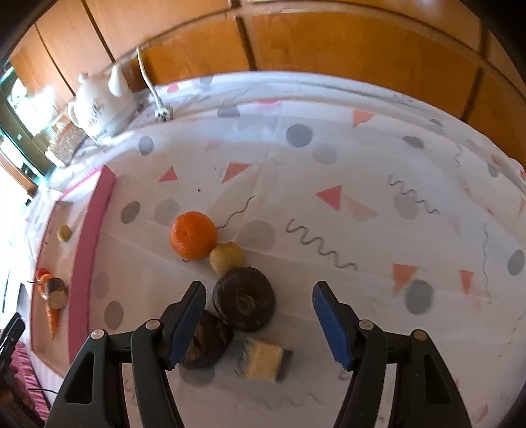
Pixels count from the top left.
Operator: How broad is the dark round fruit?
Robot: Looks like 0.044 meters.
Operator: Range to the dark round fruit?
Robot: It's about 0.125 meters away.
